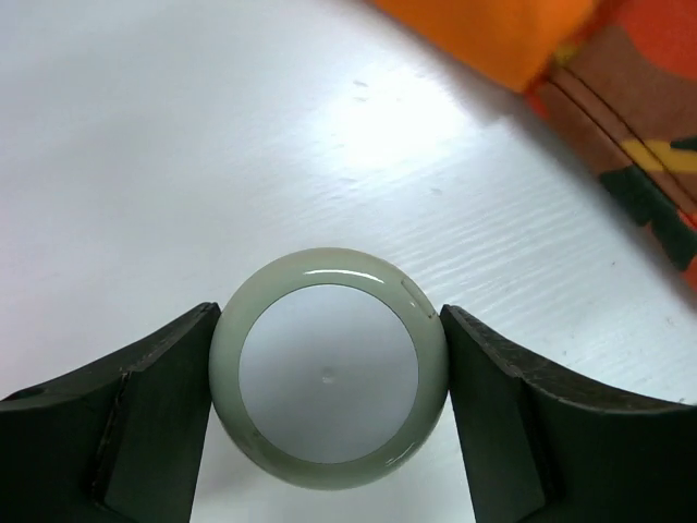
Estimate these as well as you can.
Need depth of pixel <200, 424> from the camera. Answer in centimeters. About 11.9cm.
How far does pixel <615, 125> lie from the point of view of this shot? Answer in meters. About 0.163m.
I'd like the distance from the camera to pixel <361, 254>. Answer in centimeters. About 12.3cm.
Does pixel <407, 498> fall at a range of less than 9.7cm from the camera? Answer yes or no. No.
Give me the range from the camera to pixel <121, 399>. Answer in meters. About 0.078m.
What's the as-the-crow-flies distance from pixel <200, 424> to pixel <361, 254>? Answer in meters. About 0.066m.
